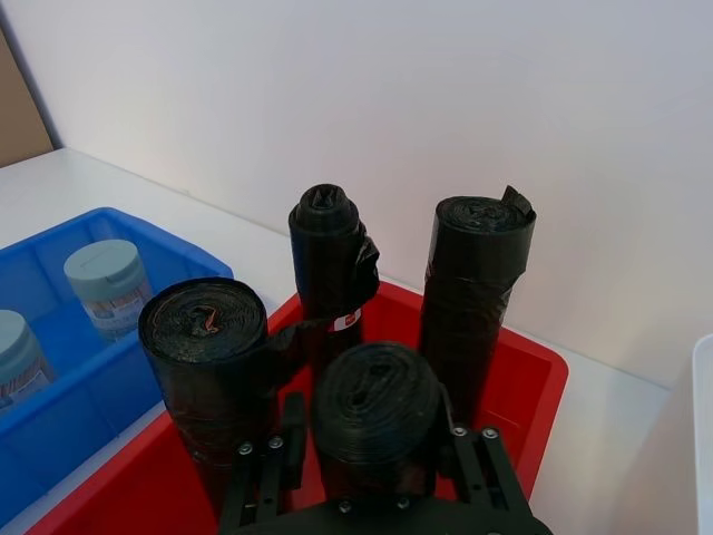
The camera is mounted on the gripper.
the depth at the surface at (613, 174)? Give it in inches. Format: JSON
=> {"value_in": 10.8}
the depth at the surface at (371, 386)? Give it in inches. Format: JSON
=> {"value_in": 5.1}
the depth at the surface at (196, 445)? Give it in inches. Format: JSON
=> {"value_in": 6.8}
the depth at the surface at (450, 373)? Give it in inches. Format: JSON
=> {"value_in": 10.1}
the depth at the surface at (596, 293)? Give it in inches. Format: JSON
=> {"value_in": 12.7}
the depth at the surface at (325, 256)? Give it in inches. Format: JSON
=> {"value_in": 9.0}
